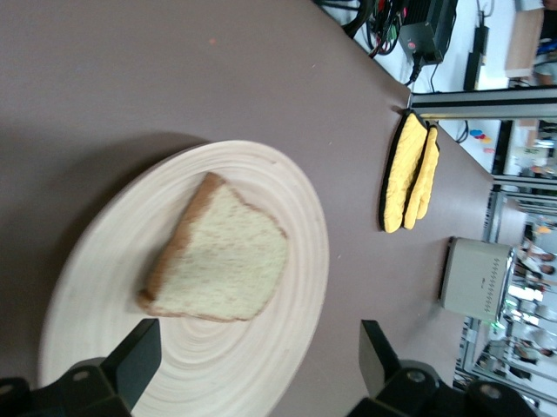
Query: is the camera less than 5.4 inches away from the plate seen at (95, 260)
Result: nope
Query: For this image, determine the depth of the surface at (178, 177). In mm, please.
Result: 243 millimetres
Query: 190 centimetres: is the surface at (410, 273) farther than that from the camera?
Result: nope
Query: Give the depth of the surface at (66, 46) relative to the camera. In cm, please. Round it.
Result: 21 centimetres
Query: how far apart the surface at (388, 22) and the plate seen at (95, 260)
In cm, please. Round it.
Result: 55 centimetres
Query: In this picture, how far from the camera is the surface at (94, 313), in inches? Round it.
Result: 9 inches
